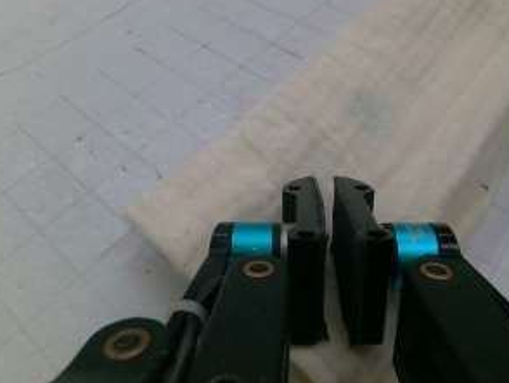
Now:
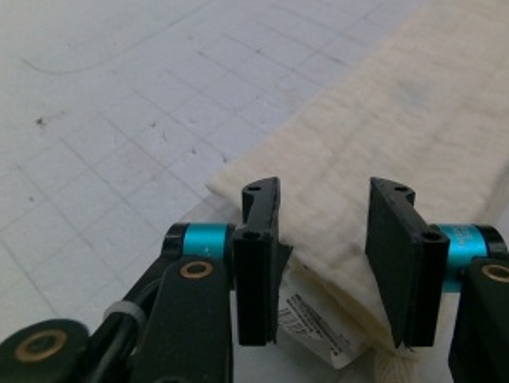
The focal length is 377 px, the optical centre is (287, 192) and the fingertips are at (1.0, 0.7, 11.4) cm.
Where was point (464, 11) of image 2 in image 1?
[437, 3]
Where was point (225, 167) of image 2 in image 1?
[147, 190]
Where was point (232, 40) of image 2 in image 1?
[177, 33]
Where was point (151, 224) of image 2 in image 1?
[68, 260]
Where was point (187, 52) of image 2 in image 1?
[125, 49]
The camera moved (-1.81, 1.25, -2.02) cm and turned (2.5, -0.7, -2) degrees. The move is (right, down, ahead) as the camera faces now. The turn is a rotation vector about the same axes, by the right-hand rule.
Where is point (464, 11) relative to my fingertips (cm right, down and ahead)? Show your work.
In image 1: (437, 3)
Lens distortion: small
Corrected for the turn = (437, 3) rotated by (-2.5, 0.7, 2) degrees = (445, 28)
Shift in x = 445 - 464 = -19 px
Pixels from centre = 445 - 287 = 158 px
Depth = (focal length * move right - pixels from centre * move ahead) / shift = (377 * (-1.81) - 158 * (-2.02)) / (-19) = (-682.37 - (-319.16)) / (-19) = -363.21 / (-19) = 19.1 cm
Right of the camera ~ 9.1 cm
Down from the camera ~ -9.3 cm
Offset = (right, down, depth) - fingertips = (9.1, -9.3, 19.1) - (1.0, 0.7, 11.4) = (8.1, -10.0, 7.7) cm
Would closing now pinch that exact spot? no
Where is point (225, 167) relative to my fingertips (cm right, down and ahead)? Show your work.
In image 1: (147, 190)
Lens distortion: small
Corrected for the turn = (147, 190) rotated by (-2.5, 0.7, 2) degrees = (152, 202)
Shift in x = 152 - 225 = -73 px
Pixels from centre = 152 - 287 = -135 px
Depth = (focal length * move right - pixels from centre * move ahead) / shift = (377 * (-1.81) - (-135) * (-2.02)) / (-73) = (-682.37 - 272.7) / (-73) = -955.07 / (-73) = 13.1 cm
Right of the camera = (x - centre x) * depth / focal length = (225 - 287) * 13.1 / 377 = -2.2 cm
Down from the camera = (y - centre y) * depth / focal length = (167 - 192) * 13.1 / 377 = -0.9 cm
Offset = (right, down, depth) - fingertips = (-2.2, -0.9, 13.1) - (1.0, 0.7, 11.4) = (-3.2, -1.6, 1.7) cm
Would closing now pinch that exact spot? no
